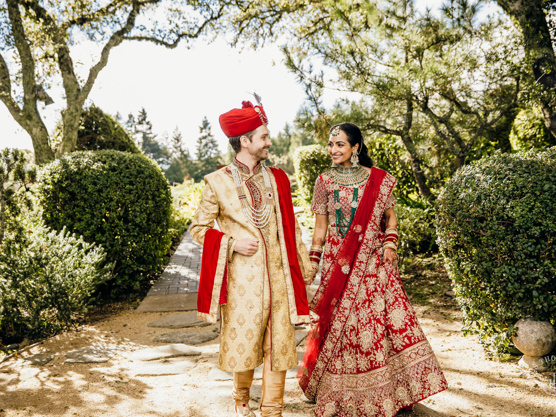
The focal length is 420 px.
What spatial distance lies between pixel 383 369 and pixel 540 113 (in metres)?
5.26

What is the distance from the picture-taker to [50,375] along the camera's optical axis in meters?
3.47

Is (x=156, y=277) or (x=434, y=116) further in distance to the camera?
(x=156, y=277)

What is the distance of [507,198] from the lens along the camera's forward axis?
3.02m

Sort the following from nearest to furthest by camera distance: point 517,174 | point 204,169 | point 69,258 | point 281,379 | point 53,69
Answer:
1. point 281,379
2. point 517,174
3. point 69,258
4. point 53,69
5. point 204,169

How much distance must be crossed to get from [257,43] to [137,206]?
5974mm

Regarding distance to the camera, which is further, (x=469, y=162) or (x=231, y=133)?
(x=469, y=162)

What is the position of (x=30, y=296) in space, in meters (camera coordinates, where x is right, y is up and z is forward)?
(-2.56, -0.91, 4.30)

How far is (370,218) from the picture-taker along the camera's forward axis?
2754 millimetres

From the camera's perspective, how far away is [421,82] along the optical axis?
14.8ft

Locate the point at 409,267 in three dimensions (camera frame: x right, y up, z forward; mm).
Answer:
(2095, -941, 6640)

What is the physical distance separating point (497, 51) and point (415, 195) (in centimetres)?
385

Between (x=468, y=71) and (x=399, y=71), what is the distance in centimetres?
76

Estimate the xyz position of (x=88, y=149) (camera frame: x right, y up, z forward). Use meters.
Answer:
(-3.93, 1.22, 8.63)

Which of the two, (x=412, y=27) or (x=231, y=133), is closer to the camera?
(x=231, y=133)

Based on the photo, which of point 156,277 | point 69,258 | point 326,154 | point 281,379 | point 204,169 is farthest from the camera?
point 204,169

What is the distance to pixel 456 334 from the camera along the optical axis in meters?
4.07

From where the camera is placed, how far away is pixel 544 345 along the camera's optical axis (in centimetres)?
298

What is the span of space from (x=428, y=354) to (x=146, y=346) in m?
2.81

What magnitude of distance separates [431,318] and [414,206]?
3.07 metres

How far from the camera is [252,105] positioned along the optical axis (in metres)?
2.47

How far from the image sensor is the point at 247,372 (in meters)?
2.40

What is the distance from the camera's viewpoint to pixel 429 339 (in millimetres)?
3976
